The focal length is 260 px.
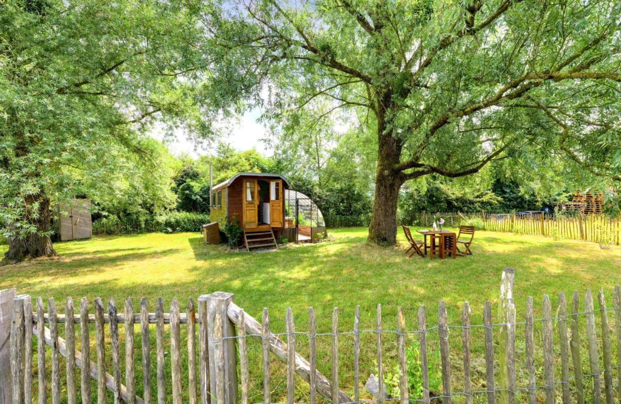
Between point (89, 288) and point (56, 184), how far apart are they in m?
2.45

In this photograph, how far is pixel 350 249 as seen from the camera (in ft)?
32.3

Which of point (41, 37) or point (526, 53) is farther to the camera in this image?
point (41, 37)

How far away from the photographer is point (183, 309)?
15.5ft

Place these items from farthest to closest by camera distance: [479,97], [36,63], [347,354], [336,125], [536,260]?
[336,125] → [536,260] → [36,63] → [479,97] → [347,354]

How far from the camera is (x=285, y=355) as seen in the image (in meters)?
1.86

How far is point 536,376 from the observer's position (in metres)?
2.84

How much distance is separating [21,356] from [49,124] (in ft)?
18.3

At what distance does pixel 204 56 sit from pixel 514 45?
21.4 ft

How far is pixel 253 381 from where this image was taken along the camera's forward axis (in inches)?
109

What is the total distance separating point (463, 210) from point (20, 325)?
23096 millimetres

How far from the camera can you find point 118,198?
8.70 m

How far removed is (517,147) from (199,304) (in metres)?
6.71

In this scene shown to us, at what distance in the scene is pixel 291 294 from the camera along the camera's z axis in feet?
17.8

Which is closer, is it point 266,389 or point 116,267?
point 266,389

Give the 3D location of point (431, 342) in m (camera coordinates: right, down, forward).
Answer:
(1.60, 1.86, 3.51)

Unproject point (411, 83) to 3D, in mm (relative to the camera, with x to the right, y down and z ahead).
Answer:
(2718, -3174, 7098)

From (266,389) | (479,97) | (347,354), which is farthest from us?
(479,97)

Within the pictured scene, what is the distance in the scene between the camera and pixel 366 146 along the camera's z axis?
1330 cm

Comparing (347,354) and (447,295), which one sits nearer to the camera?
(347,354)

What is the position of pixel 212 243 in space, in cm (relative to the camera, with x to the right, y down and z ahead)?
(-468, 197, 1257)

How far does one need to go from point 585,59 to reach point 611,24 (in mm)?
1565

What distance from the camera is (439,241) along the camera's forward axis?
8391 mm
